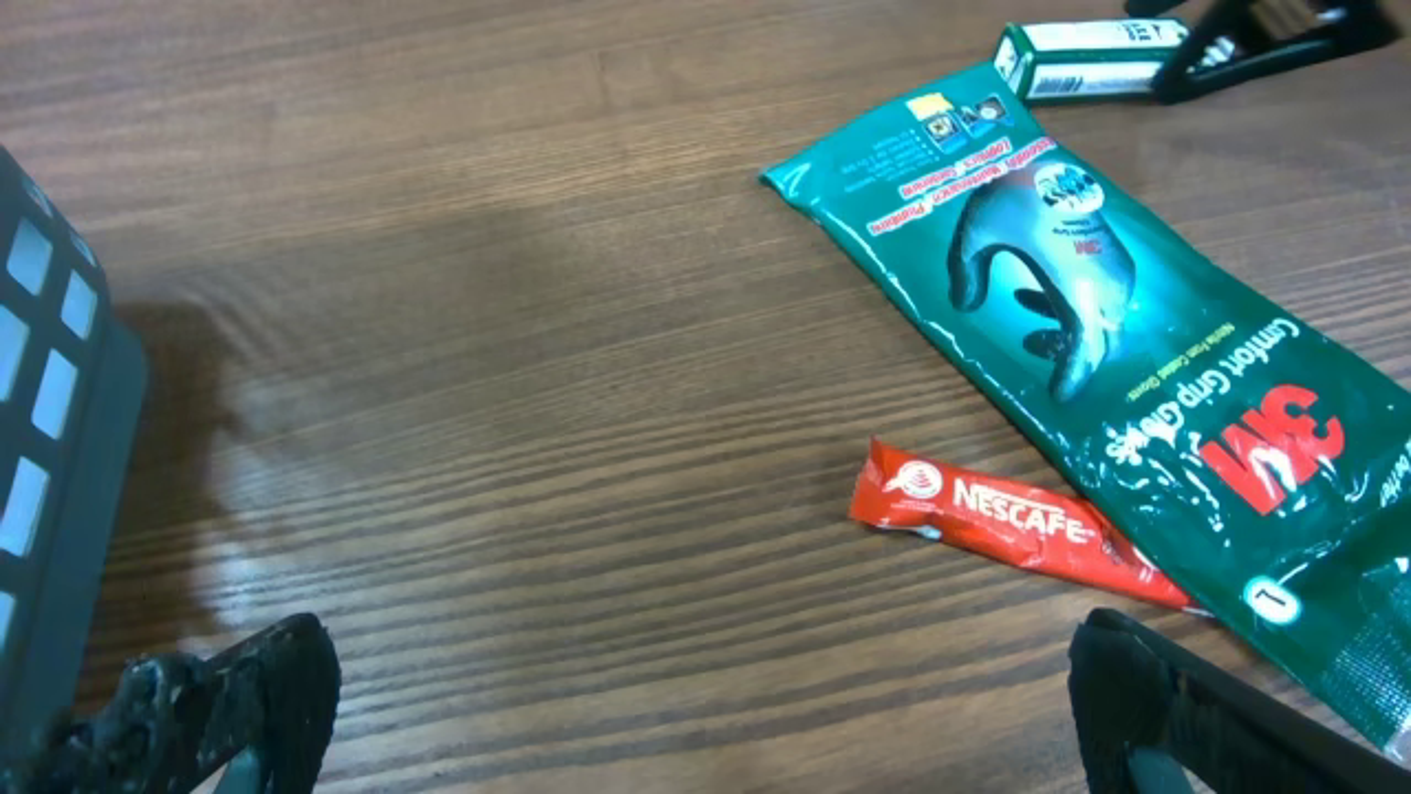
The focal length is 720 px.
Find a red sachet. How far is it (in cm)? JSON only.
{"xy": [986, 514], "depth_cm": 24.4}
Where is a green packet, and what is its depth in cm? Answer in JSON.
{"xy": [1213, 420], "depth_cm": 26.3}
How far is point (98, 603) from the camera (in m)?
0.232
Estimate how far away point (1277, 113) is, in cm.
36.6
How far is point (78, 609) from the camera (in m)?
0.220
